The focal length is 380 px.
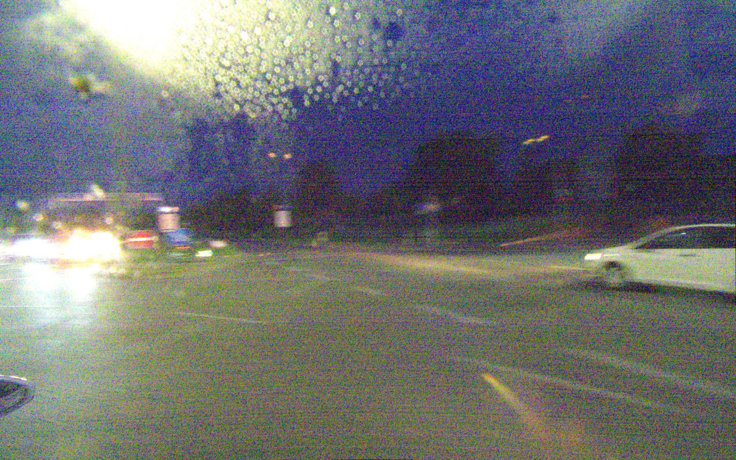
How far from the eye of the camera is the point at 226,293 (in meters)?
8.98

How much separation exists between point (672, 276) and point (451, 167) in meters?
33.7

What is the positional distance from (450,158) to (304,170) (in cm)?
1898

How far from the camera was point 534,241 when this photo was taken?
26.9 m

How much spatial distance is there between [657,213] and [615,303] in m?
39.2

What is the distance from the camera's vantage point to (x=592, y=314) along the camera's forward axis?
6283 mm

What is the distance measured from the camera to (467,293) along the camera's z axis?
837 cm

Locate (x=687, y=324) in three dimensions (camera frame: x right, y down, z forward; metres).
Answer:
(4.70, 1.24, 5.55)

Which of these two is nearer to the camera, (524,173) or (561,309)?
(561,309)

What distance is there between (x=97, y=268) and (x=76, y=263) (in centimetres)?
432

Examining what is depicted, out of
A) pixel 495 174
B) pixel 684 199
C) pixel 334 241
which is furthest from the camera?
pixel 684 199

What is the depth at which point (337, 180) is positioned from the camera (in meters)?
46.7

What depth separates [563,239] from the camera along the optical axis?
27.4 m

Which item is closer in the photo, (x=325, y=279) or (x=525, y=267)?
(x=325, y=279)

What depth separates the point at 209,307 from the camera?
7306 mm

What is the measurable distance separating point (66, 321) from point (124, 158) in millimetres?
10074

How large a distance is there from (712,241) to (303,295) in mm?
8011

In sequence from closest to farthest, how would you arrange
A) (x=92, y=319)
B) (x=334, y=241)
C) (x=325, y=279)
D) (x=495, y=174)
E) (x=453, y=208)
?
(x=92, y=319)
(x=325, y=279)
(x=334, y=241)
(x=453, y=208)
(x=495, y=174)

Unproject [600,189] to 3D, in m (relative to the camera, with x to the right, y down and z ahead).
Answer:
(15.86, -3.10, 25.79)

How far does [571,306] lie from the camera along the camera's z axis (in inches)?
271

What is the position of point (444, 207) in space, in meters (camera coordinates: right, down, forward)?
(9.18, -3.50, 45.64)

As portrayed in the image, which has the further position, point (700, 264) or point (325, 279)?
point (325, 279)

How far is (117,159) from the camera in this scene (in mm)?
14443
